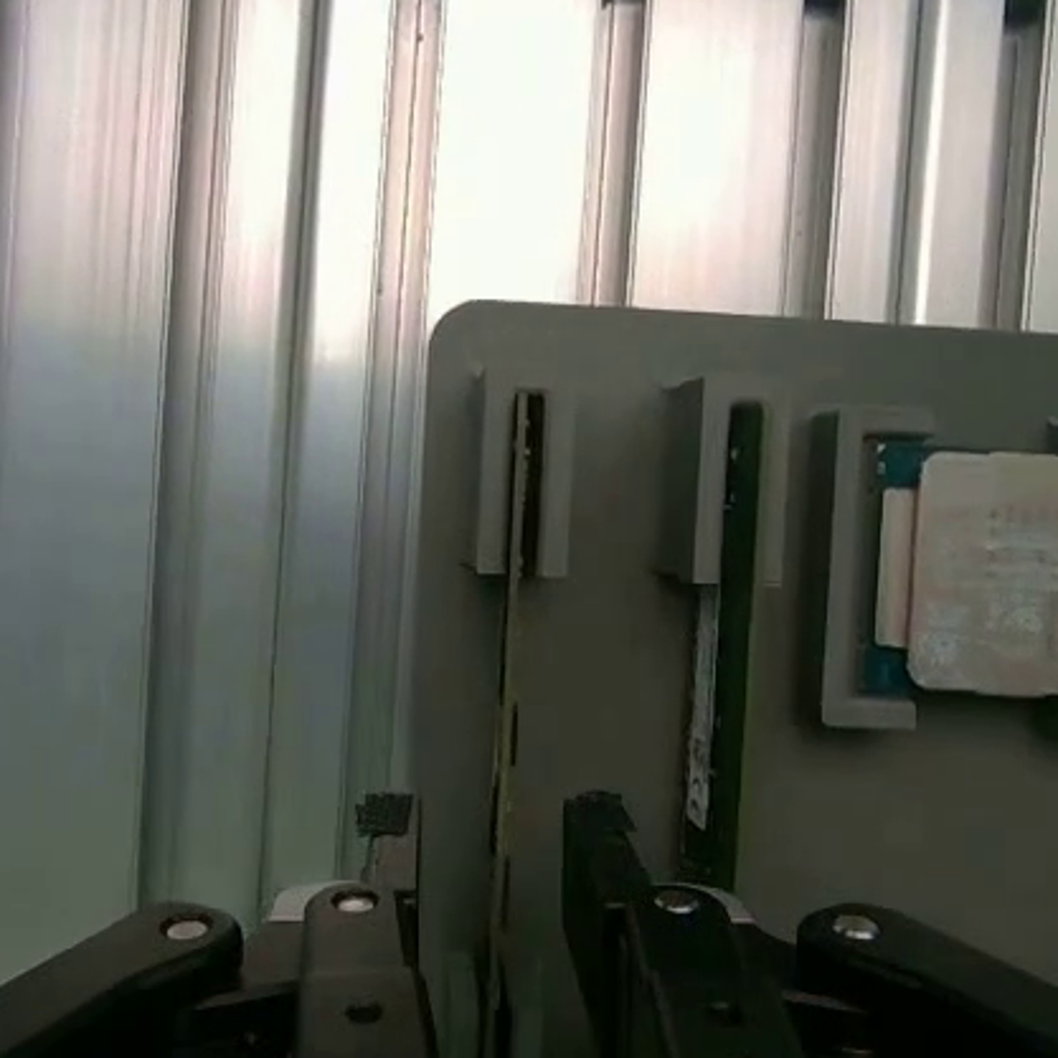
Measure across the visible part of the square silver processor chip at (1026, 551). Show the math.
True size ≈ 4.3 cm
Endpoints: (1017, 695), (1033, 454)
Size in the image = √((1033 − 1017)² + (695 − 454)²) = 242 px
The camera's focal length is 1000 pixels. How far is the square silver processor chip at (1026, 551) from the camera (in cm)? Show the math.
Depth = focal length × true size ÷ size in the image = 1000 × 4.3 ÷ 242 = 17.8 cm
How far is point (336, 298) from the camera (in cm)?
19.3
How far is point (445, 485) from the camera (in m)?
0.19
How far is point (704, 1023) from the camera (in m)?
0.08
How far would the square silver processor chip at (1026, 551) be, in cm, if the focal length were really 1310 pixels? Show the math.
Depth = focal length × true size ÷ size in the image = 1310 × 4.3 ÷ 242 = 23.3 cm
